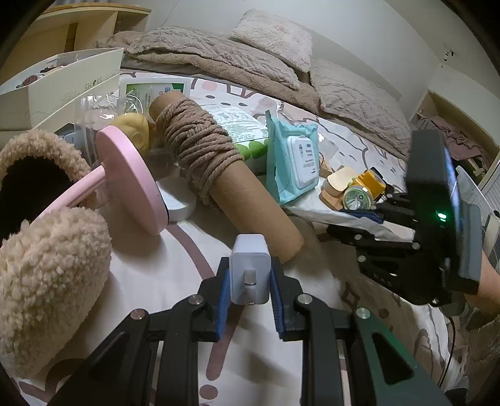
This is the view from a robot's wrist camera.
In real life, the cardboard tube is about 0.090 metres long.
The true width of the cardboard tube is 0.039 metres.
The camera depth at the cardboard tube is 0.153 metres.
